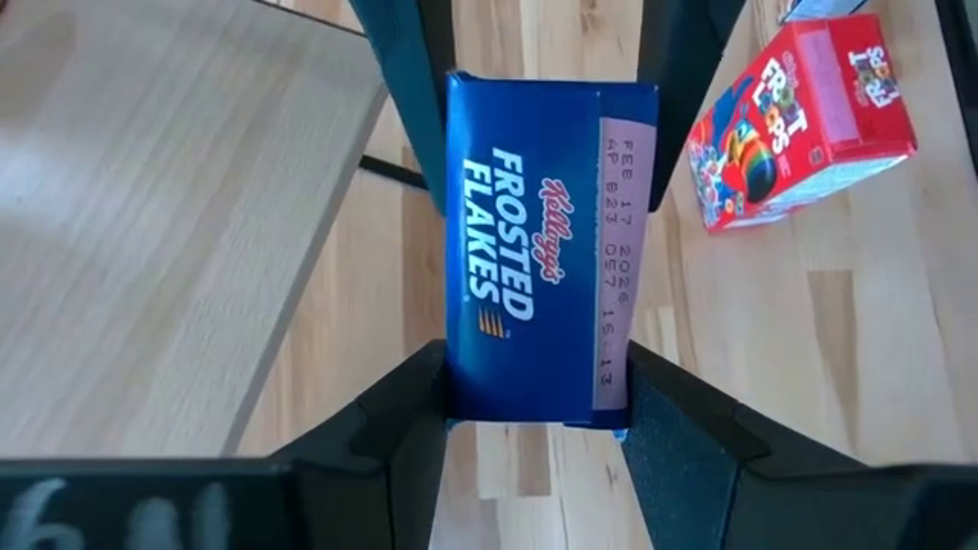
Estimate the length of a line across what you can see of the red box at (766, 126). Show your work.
Actual size ≈ 12.1 cm
Opposite edges: (690, 150), (896, 86)
Size in pixels = √((896 - 690)² + (150 - 86)²) = 216 px
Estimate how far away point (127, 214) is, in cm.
17.7
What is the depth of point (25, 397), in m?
0.165
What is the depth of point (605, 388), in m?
0.092
